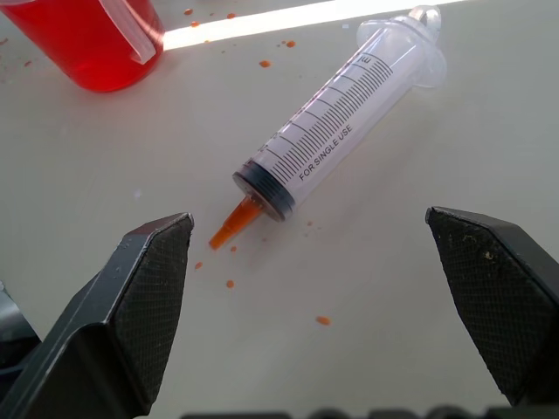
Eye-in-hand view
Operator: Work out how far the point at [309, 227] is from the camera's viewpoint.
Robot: around 7.9 inches
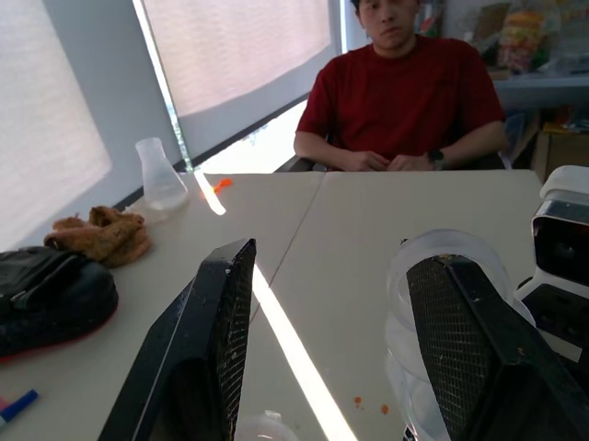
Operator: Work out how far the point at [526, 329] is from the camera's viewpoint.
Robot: around 2.6 inches
